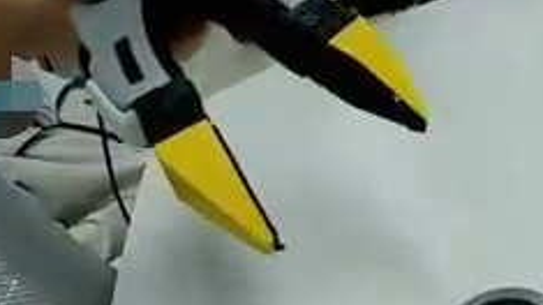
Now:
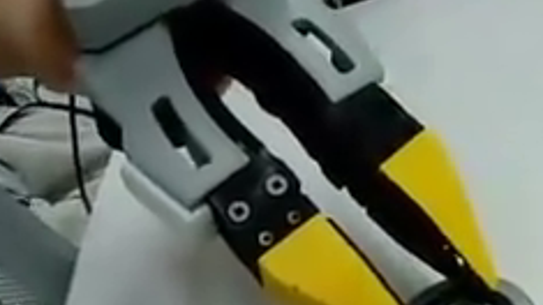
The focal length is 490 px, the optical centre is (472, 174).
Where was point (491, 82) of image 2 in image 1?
[514, 99]
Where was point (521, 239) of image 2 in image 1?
out of view
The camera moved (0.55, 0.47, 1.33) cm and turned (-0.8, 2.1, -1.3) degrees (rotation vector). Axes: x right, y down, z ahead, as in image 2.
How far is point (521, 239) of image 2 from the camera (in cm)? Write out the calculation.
Match in image 1: out of view, so can't triangulate
Estimated depth: about 17.9 cm
